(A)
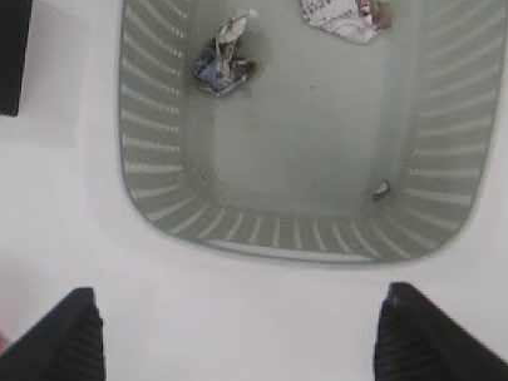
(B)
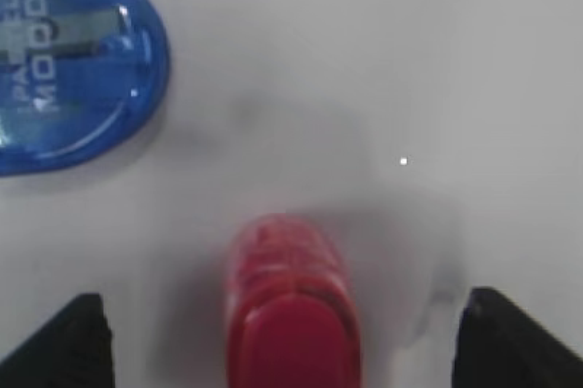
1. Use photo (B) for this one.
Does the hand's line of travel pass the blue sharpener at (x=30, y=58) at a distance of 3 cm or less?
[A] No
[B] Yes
[A]
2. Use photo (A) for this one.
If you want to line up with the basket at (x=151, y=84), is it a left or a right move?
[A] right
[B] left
[B]
